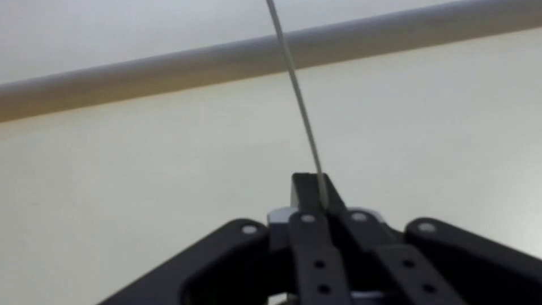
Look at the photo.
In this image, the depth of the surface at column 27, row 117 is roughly 23.2 cm.
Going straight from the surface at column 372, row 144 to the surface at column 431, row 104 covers 4.0 cm.
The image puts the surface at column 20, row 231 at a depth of 21.7 cm.
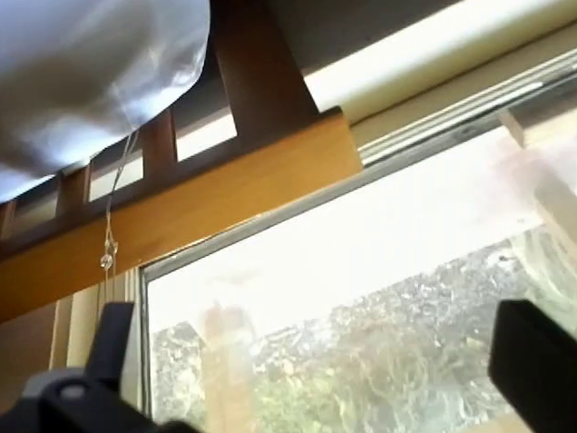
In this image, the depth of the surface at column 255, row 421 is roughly 65.0 cm.
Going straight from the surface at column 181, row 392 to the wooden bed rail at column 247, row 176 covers 26.0 cm.
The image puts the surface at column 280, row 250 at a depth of 79.3 cm.
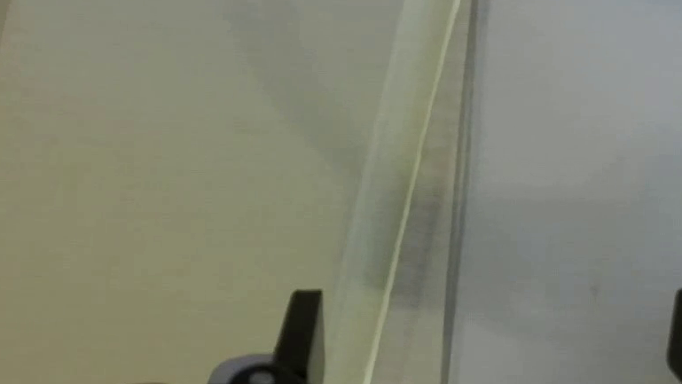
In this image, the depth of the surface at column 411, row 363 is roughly 18.6 cm.
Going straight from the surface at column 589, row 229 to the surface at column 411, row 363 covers 6.3 cm.
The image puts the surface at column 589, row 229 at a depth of 17.2 cm.
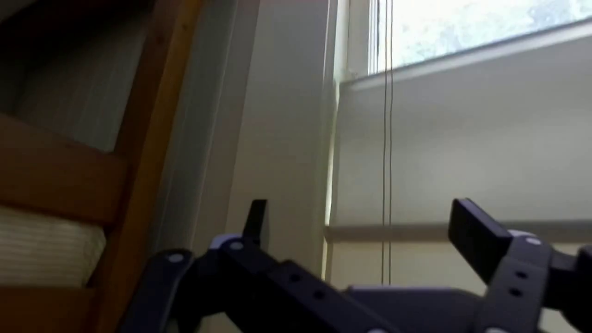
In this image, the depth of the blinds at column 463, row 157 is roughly 36.8 cm.
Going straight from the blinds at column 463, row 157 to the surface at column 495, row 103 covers 6.8 cm.
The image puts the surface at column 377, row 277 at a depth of 36.8 cm.
